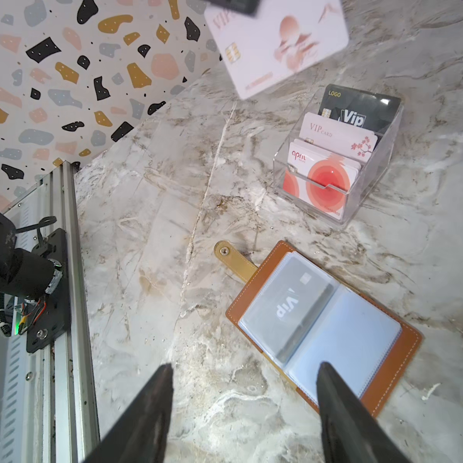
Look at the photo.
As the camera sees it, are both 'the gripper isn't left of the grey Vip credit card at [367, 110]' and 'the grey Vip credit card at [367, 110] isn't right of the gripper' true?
no
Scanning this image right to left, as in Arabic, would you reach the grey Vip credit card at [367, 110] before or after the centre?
before
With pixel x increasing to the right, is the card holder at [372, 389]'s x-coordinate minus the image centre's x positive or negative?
positive
